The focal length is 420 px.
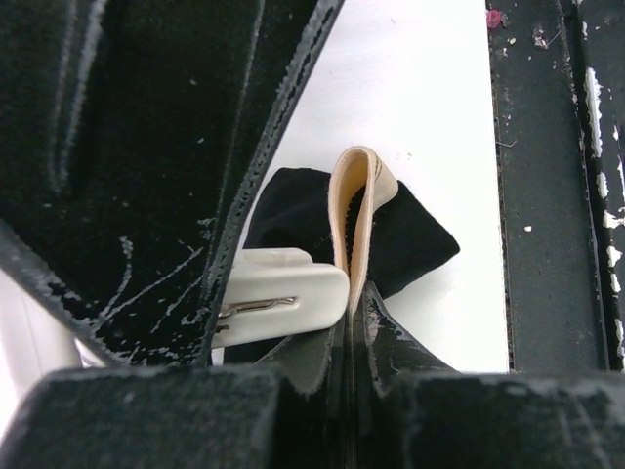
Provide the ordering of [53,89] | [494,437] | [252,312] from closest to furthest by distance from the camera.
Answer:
[494,437]
[53,89]
[252,312]

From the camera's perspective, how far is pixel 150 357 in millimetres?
68

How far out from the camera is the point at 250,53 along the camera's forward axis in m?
0.06

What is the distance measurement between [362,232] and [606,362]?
0.500ft

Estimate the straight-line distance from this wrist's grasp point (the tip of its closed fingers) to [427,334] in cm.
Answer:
7.2

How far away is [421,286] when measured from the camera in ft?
0.68

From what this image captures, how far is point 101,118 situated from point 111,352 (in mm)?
33

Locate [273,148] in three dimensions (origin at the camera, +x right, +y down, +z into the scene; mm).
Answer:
(-5, -13, 62)

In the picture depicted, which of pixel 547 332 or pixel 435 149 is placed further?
pixel 435 149

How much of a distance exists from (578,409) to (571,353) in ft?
0.64

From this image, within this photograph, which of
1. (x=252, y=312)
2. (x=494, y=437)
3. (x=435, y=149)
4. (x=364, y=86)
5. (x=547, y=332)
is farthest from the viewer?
(x=364, y=86)

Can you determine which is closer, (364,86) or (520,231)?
(520,231)

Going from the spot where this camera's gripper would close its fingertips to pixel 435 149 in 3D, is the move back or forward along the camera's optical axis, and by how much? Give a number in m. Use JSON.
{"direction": "forward", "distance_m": 0.069}

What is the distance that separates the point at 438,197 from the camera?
212mm

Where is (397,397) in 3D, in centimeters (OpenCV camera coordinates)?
(0.7, 1.4, 3.5)

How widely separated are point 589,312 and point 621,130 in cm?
8.9

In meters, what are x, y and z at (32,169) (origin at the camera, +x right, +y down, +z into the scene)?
(-0.032, -0.007, 0.052)

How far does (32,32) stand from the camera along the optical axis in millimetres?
47

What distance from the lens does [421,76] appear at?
0.23 metres

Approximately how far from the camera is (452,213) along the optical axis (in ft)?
0.68

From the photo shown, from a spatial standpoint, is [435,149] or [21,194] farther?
[435,149]

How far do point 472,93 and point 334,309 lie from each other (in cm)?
17.2

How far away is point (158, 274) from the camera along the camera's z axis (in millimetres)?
65

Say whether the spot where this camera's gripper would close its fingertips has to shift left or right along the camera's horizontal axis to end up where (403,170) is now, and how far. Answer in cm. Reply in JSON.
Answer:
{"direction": "right", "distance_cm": 3.5}

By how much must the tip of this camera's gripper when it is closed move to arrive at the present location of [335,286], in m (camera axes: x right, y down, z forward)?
(-0.009, -0.007, -0.054)

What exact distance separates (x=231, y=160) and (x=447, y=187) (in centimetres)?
16.9

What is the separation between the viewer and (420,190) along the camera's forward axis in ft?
0.71
